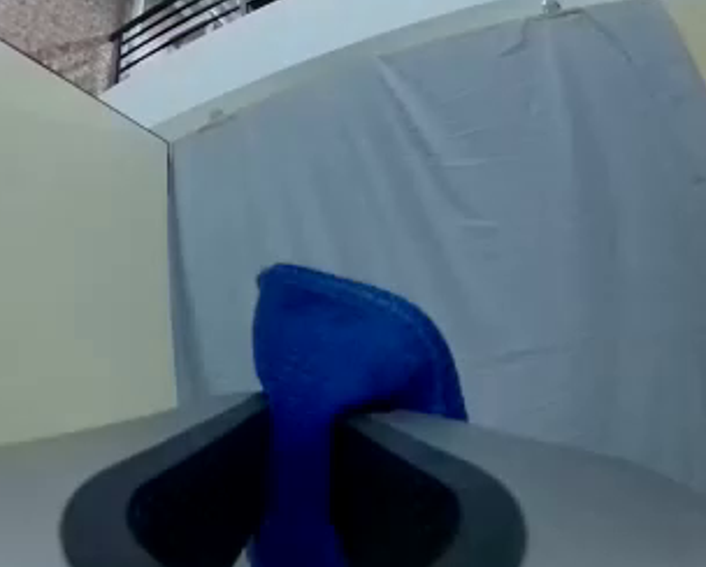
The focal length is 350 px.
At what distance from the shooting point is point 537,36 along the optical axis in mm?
900

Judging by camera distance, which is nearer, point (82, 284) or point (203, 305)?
point (82, 284)

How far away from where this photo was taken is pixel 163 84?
199.5 centimetres

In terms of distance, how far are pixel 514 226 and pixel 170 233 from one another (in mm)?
1155

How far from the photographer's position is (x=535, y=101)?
89.5 centimetres

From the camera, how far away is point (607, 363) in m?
0.84

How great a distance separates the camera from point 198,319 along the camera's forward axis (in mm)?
1145

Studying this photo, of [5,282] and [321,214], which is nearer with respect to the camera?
[5,282]

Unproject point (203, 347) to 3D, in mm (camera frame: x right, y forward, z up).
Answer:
(-502, 1135, -230)

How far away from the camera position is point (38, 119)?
67.8 cm

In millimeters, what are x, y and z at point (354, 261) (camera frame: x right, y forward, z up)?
(4, 994, 62)

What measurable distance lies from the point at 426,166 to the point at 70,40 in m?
3.37

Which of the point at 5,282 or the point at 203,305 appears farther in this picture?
the point at 203,305

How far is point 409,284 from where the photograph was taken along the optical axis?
952mm

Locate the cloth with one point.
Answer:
(330, 340)

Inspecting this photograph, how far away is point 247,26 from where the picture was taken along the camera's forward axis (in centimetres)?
188.8

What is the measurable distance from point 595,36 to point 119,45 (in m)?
3.82

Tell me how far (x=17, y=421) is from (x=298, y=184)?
1.01 metres
